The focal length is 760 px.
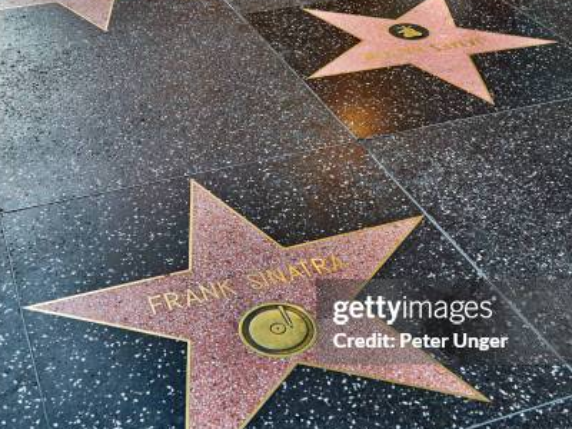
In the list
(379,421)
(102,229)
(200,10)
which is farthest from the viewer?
(200,10)

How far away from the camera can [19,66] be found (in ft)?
8.45

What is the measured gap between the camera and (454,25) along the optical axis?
2.85m

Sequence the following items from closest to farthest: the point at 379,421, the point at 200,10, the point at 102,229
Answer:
1. the point at 379,421
2. the point at 102,229
3. the point at 200,10

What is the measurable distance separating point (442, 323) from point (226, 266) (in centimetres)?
48

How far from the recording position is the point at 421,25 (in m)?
2.85

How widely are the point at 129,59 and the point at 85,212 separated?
909 millimetres

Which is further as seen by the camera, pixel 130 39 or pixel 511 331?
pixel 130 39

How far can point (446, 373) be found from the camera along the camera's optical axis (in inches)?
58.3

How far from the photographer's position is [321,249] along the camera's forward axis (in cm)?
177

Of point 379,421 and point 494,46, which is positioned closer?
point 379,421

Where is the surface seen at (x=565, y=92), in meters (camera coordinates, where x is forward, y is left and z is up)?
(2.46, -0.88, 0.39)

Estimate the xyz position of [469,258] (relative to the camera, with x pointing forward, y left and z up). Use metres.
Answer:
(1.77, -0.42, -0.10)

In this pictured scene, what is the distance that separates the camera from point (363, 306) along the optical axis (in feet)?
5.28

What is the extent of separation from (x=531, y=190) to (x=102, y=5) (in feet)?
6.17

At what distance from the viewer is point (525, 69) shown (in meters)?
2.57

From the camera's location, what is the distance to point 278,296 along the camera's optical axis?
5.33ft

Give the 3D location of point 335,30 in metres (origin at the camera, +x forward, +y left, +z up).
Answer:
(2.82, -0.18, 0.68)

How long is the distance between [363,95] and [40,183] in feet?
3.42

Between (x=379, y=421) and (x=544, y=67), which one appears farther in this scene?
(x=544, y=67)

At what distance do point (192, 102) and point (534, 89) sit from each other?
108cm

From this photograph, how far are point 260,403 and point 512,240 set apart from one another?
2.56 feet

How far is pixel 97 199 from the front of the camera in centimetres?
194
